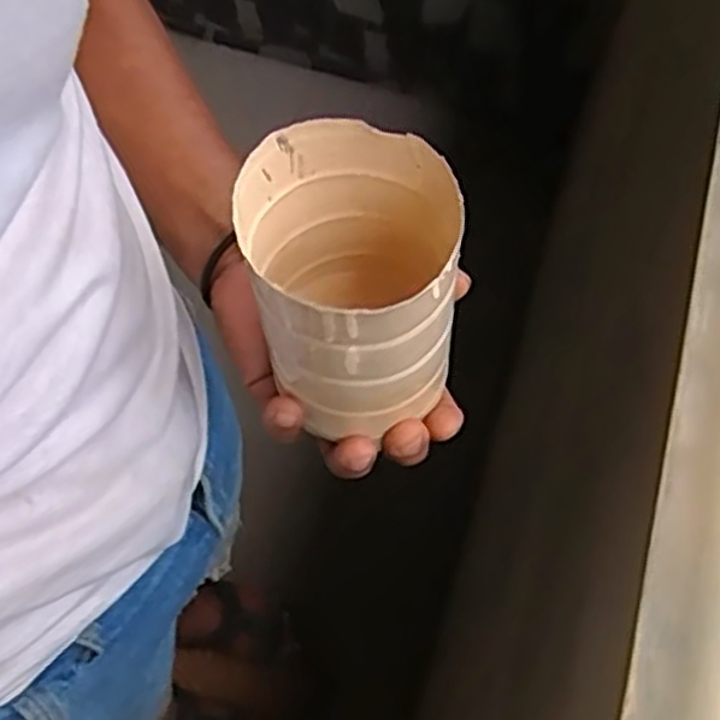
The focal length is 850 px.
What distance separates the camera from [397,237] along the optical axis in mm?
398

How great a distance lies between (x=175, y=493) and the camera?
0.41 m

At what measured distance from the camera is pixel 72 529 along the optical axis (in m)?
0.36

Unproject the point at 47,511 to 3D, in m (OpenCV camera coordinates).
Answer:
(-0.132, 0.064, 0.356)

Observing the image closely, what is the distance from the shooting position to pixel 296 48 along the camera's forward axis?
231.8 cm

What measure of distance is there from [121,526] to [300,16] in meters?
2.12

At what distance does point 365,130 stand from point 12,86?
12.8 centimetres

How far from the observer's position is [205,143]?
1.484 feet

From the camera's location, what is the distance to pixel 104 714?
1.685 ft

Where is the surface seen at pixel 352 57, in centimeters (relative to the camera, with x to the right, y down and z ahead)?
(-2.1, -81.5, 226.2)

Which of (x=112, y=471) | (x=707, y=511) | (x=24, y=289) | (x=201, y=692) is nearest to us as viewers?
(x=24, y=289)

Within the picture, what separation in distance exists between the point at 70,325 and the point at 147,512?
10.4 cm

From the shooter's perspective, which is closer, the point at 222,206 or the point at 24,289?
the point at 24,289

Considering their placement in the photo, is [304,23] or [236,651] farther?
[304,23]

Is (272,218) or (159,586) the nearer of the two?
(272,218)

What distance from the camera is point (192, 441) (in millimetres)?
430

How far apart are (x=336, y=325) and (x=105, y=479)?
0.476 feet

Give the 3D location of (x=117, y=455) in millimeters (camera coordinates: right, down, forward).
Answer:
(-110, 43, 383)

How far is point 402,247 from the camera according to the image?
15.96 inches

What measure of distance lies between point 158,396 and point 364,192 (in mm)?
142

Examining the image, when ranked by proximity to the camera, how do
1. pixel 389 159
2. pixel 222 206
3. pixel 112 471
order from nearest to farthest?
pixel 389 159, pixel 112 471, pixel 222 206

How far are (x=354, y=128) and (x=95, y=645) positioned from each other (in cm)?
30.9

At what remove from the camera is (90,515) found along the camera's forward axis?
0.37 meters
